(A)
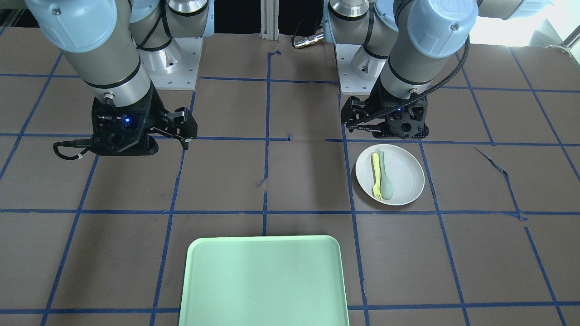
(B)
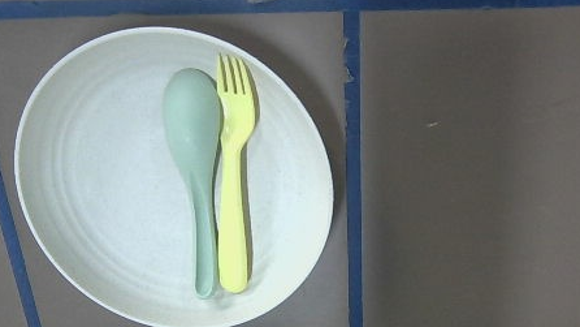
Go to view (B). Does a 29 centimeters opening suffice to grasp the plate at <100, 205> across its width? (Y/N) Y
